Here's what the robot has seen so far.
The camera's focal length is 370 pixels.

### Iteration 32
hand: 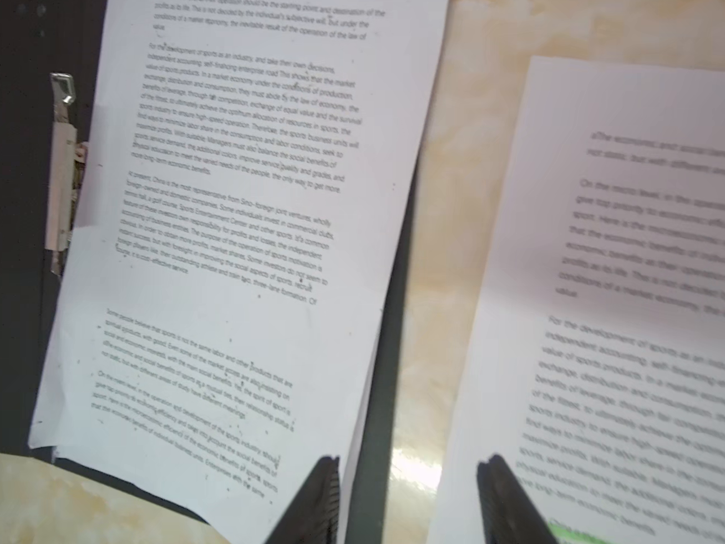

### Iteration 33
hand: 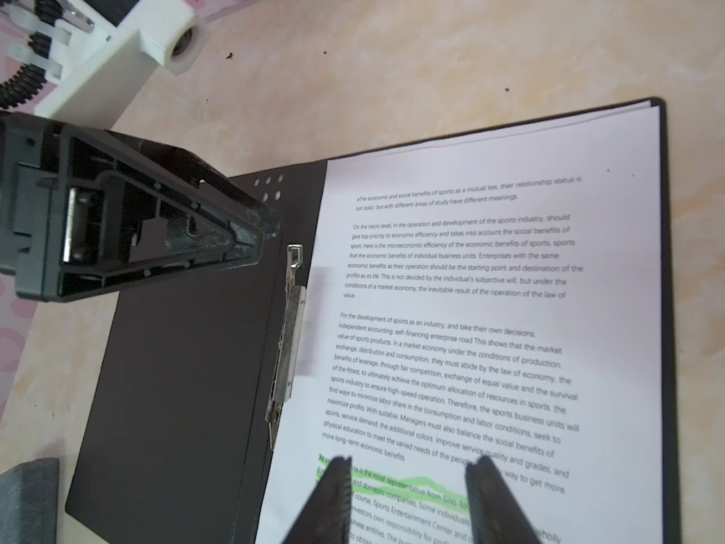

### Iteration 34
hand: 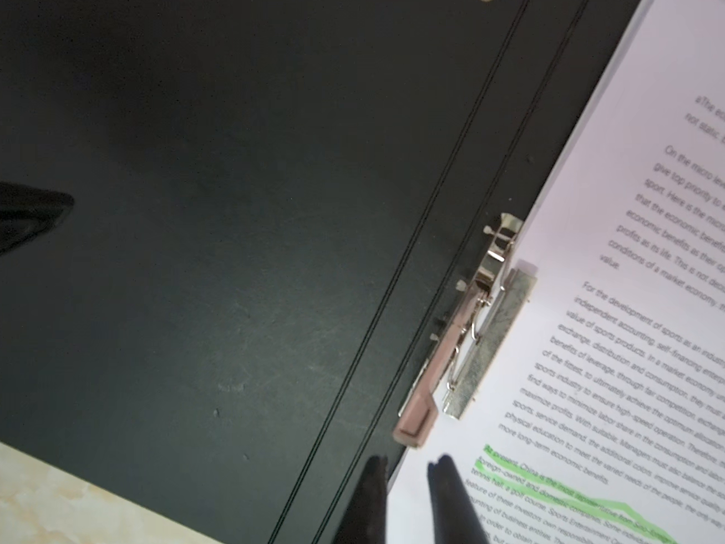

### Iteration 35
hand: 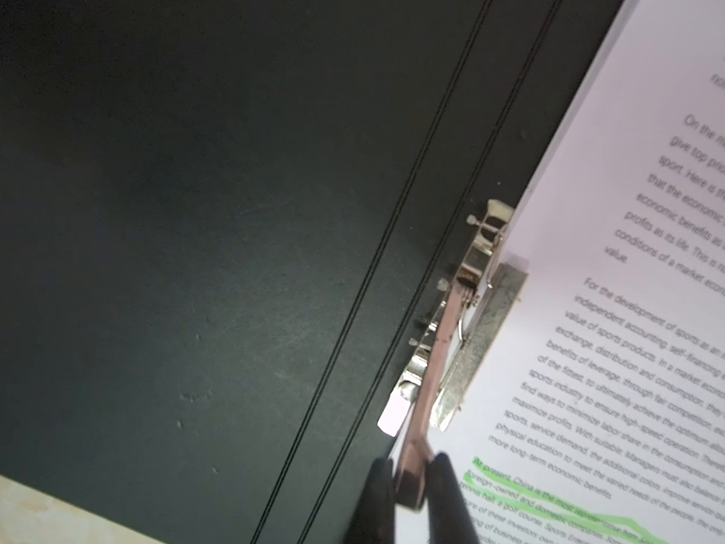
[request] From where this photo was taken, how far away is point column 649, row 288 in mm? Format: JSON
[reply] {"estimate_mm": 125}
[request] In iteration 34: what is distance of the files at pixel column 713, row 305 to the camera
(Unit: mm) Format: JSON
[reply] {"estimate_mm": 143}
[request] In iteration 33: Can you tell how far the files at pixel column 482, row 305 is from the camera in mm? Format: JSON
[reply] {"estimate_mm": 203}
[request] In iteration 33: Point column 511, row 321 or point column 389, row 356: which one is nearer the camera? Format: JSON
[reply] {"estimate": "point column 511, row 321"}
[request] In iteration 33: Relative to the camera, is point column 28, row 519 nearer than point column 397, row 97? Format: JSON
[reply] {"estimate": false}
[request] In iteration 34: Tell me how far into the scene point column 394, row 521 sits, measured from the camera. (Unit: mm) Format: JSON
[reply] {"estimate_mm": 185}
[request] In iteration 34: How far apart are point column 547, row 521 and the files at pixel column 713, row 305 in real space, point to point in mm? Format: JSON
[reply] {"estimate_mm": 121}
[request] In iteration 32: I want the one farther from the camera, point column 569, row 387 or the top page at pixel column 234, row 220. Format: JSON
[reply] {"estimate": "top page at pixel column 234, row 220"}
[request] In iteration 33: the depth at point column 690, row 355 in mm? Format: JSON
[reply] {"estimate_mm": 145}
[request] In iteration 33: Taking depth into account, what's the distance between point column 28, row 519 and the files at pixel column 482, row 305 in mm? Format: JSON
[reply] {"estimate_mm": 470}
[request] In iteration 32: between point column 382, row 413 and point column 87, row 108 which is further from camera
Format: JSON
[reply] {"estimate": "point column 87, row 108"}
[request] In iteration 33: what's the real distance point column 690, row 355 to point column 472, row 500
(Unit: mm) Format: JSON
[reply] {"estimate_mm": 131}
